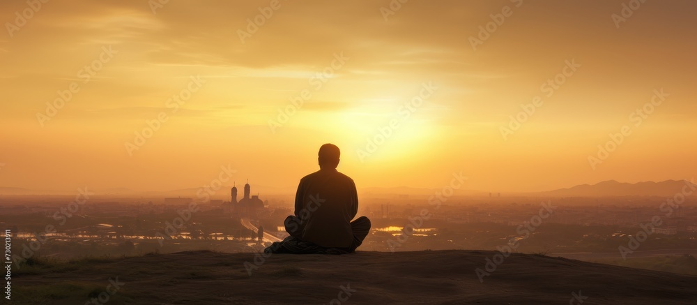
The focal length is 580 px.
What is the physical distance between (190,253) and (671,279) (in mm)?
8046

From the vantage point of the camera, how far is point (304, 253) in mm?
10773

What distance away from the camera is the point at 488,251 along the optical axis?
35.0 feet

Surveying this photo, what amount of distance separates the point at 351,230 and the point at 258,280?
3.66m

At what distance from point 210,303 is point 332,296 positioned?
140 cm

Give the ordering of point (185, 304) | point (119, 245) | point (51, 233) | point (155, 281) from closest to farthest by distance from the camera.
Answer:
1. point (185, 304)
2. point (155, 281)
3. point (119, 245)
4. point (51, 233)

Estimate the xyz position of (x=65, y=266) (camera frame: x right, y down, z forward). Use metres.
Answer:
(-4.26, 1.71, 8.70)

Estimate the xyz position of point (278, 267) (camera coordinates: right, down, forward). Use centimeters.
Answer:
(-105, 173, 869)

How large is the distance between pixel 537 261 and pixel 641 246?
197ft

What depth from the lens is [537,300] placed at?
6.62 m

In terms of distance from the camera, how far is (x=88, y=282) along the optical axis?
7.21 metres

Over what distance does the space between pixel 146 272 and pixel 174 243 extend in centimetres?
4822

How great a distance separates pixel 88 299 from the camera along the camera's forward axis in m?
6.25

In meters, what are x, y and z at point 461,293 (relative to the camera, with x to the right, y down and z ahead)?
(1.40, 1.75, 7.17)

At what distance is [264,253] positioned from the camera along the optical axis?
10.8 meters

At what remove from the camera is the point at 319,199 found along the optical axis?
10836 millimetres

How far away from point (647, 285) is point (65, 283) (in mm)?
7460

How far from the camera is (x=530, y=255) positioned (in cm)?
1041

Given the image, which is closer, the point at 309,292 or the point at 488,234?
the point at 309,292

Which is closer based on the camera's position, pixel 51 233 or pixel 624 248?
pixel 624 248

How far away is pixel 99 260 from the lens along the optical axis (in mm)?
9445

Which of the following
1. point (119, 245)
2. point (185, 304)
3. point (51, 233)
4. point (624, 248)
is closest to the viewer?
point (185, 304)
